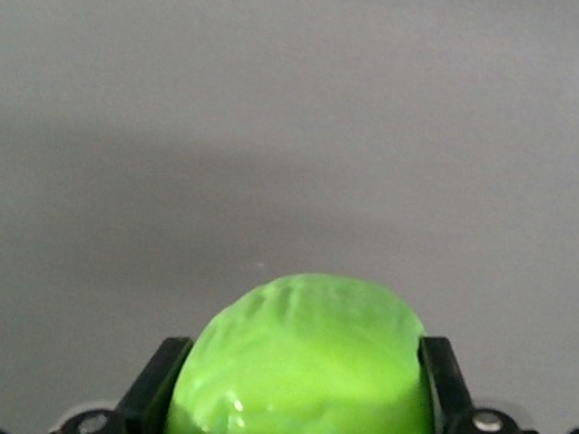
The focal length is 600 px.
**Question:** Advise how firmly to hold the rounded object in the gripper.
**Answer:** Gently but securely, without crushing it.

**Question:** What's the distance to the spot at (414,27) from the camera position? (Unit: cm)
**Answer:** 45.4

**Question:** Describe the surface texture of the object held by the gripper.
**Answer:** Bumpy and wrinkled, with shiny spots.

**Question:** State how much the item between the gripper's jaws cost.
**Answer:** Can't tell from the photo.

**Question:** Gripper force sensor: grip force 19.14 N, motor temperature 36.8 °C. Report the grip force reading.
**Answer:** The grip force is 19.14 N.

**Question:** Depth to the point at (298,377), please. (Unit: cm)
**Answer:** 14.4

